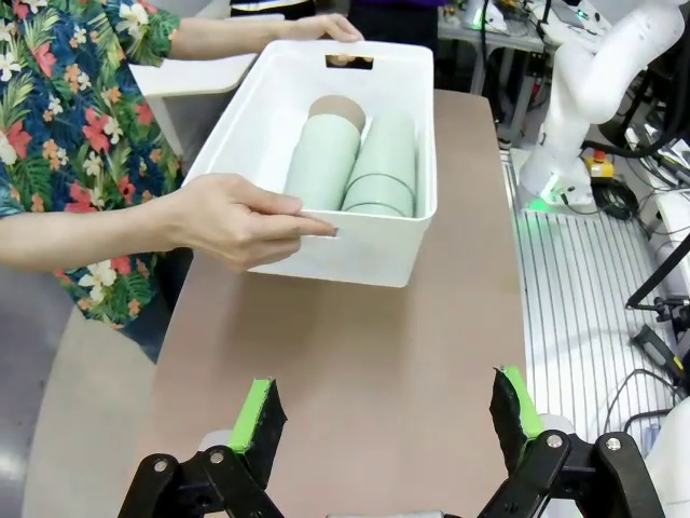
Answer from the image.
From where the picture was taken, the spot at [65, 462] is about 1227 millimeters away.
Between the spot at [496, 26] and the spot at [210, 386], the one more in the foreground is the spot at [210, 386].
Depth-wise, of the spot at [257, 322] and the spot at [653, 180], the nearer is the spot at [257, 322].
